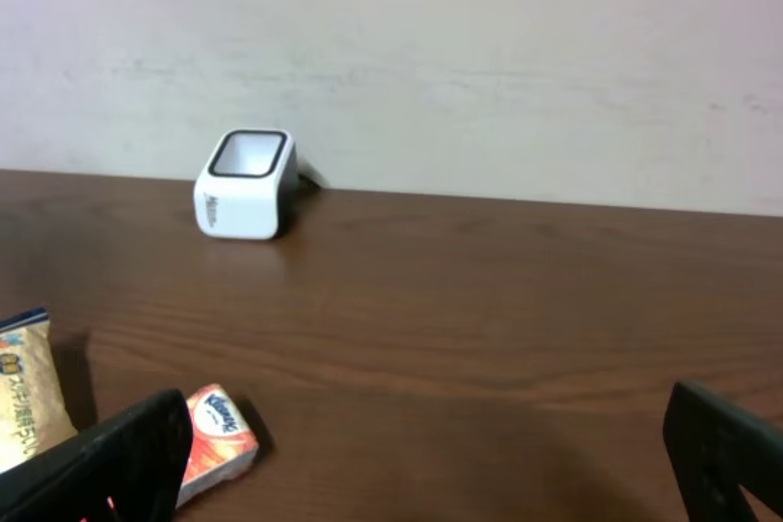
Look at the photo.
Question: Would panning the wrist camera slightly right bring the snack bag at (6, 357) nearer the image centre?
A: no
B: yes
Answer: A

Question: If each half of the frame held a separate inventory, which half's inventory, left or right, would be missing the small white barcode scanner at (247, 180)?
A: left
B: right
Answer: B

